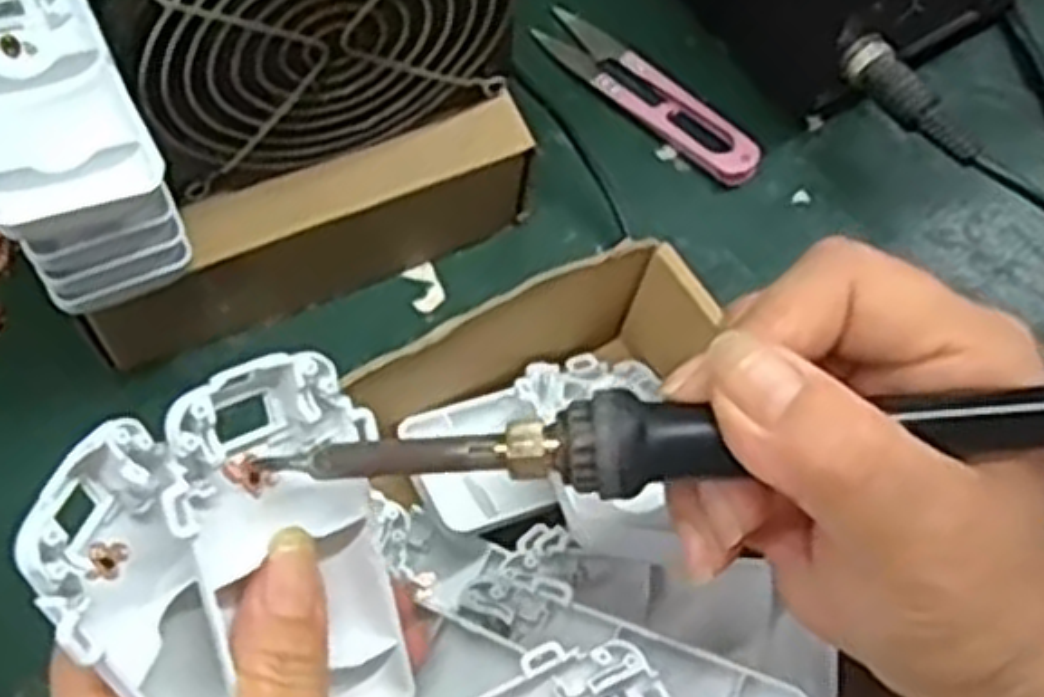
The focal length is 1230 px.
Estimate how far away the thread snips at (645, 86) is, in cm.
47.6
